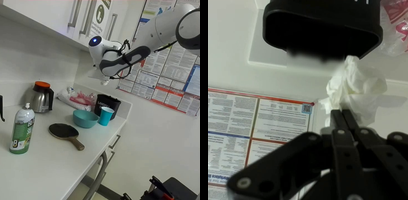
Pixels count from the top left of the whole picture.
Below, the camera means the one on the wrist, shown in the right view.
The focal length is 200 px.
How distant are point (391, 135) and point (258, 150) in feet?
1.625

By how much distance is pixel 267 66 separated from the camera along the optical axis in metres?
0.583

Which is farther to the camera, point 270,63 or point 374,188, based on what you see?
point 270,63

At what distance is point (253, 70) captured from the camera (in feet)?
1.912

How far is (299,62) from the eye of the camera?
1.898ft

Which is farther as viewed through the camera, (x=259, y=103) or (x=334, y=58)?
(x=259, y=103)

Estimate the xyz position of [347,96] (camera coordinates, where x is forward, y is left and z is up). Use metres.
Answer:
(0.168, -0.032, 0.003)

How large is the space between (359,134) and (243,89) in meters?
0.507

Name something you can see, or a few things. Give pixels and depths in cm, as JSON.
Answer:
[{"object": "crumpled scrap", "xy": [360, 86], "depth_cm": 17.0}, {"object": "bin", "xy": [323, 12], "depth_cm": 30.2}]

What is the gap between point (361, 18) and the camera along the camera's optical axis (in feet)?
1.028

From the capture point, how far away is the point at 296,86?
0.587 meters

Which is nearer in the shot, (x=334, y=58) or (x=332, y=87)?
(x=332, y=87)

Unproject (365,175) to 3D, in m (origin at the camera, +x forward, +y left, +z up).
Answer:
(0.091, -0.025, -0.033)

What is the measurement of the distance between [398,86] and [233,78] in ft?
1.568

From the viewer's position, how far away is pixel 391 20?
1.170 feet

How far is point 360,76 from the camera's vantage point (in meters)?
0.170

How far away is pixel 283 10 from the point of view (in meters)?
0.287

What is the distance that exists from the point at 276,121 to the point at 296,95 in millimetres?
95
